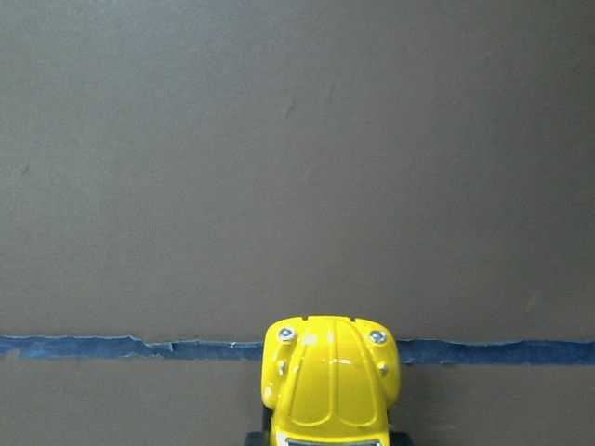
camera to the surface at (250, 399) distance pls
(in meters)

0.180 m

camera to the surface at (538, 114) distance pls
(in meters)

0.192 m

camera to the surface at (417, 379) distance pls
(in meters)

0.177 m

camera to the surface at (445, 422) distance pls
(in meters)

0.173 m

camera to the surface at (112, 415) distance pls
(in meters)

0.182 m

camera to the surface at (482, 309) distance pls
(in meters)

0.180 m

